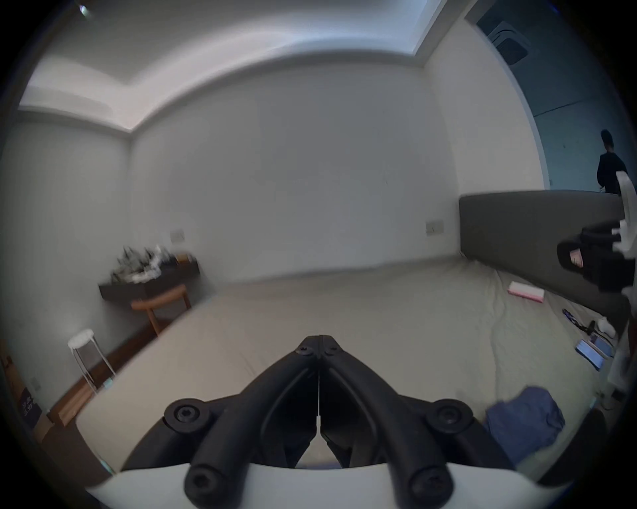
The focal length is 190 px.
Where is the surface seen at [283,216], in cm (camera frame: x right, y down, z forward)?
(-25.7, -28.2, 134.7)

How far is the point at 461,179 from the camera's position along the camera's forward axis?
1.18 metres

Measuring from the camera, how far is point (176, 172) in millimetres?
1289

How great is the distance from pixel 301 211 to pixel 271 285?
0.57 meters

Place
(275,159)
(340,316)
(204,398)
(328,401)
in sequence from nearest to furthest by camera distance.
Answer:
(328,401), (204,398), (340,316), (275,159)

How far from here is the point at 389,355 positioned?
50.1cm

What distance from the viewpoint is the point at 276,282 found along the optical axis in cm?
134.6

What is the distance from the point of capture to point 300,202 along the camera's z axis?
1324 mm

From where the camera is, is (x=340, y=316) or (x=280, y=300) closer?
(x=340, y=316)

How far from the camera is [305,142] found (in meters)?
1.24

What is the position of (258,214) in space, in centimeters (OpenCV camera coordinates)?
(-44.8, -30.4, 135.0)

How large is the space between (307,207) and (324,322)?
0.86 metres

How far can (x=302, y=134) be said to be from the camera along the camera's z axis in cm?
122.2

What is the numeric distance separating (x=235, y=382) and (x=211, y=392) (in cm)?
8.3

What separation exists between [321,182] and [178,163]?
4.378 ft

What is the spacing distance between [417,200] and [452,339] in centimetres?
110.8

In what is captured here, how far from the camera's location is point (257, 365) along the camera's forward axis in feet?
1.72

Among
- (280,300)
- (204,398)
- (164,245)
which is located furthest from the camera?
(164,245)

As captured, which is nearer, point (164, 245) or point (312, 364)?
point (312, 364)

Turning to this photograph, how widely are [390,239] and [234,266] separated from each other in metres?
1.25

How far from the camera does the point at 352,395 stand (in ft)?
0.20

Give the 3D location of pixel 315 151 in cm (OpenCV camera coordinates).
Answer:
(-2.4, -76.3, 124.7)

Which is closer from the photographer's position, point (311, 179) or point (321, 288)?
point (321, 288)
